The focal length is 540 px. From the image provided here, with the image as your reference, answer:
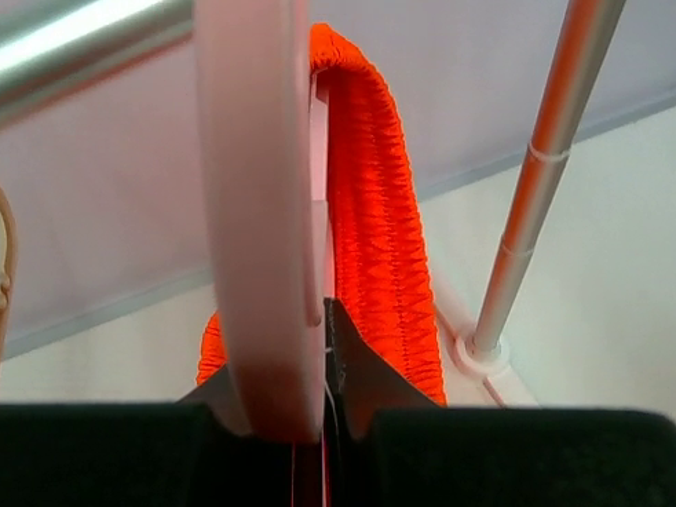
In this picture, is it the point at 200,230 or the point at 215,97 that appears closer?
the point at 215,97

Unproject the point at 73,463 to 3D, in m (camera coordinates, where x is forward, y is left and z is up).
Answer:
(0.032, 0.016, -0.013)

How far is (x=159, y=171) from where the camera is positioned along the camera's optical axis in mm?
516

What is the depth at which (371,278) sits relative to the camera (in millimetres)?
221

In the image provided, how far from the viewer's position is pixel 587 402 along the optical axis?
0.556 meters

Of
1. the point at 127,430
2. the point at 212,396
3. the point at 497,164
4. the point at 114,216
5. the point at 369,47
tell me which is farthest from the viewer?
the point at 497,164

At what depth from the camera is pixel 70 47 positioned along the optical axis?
0.099m

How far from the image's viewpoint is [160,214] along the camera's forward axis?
566 millimetres

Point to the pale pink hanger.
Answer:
(256, 179)

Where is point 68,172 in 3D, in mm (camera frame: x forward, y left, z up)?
(476, 245, 73)

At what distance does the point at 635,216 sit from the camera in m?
0.657

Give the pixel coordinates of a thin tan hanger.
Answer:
(2, 266)

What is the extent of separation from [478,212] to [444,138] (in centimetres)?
10.7

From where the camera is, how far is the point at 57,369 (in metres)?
0.625

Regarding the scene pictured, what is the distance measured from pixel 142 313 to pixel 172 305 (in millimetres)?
39

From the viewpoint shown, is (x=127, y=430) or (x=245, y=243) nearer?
(x=127, y=430)

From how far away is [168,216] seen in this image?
0.576 metres

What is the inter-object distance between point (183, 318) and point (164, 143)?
0.782 ft

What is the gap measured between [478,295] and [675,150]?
1.106 feet
